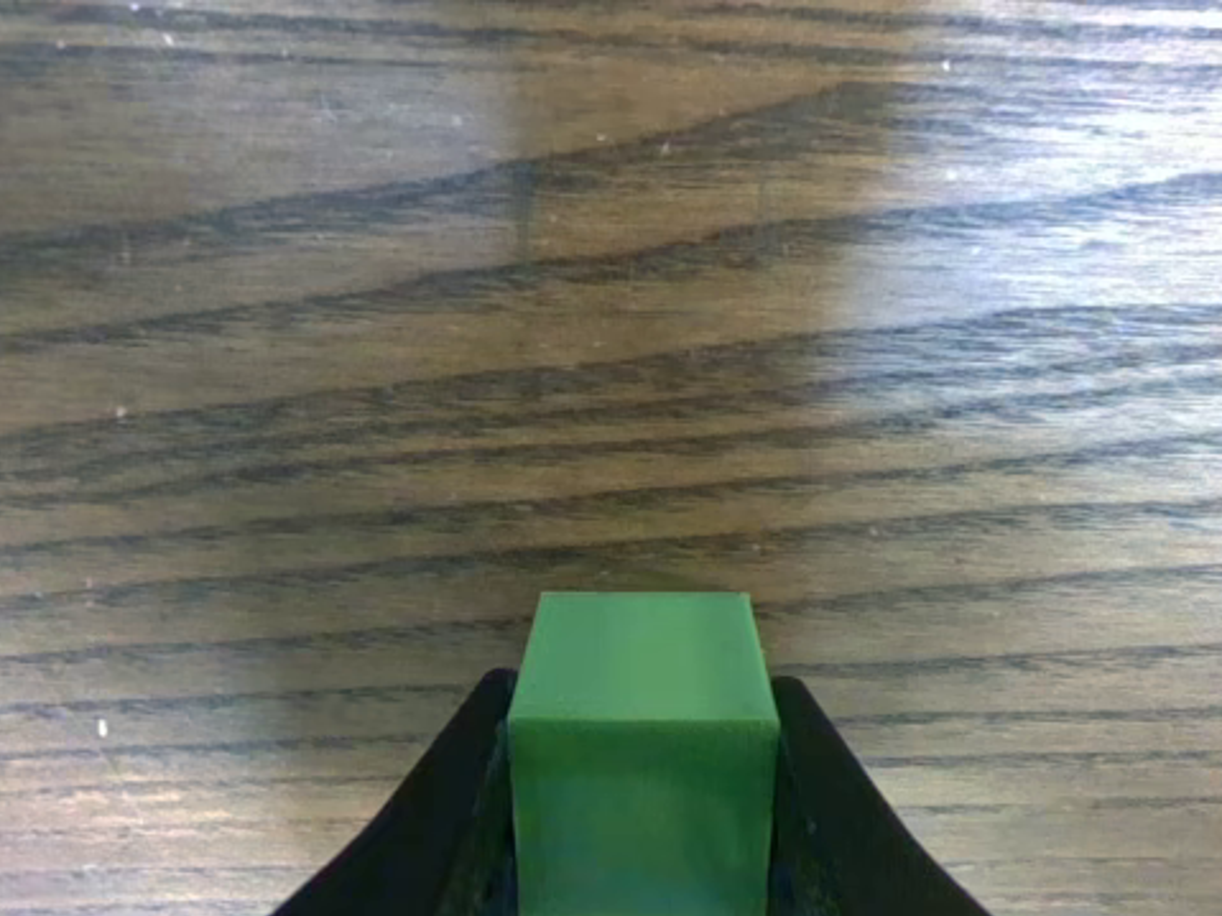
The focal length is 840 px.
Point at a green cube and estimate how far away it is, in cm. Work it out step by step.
Pixel: (641, 715)
Edges: (511, 755), (774, 755)
Apparent span = 774 - 511 = 263 px
Physical span ≈ 2.4 cm
Distance = focal length · physical span / apparent span = 840 · 2.4 / 263 = 7.7 cm
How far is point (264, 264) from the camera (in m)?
0.093
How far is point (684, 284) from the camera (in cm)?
9.2
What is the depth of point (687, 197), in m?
0.089
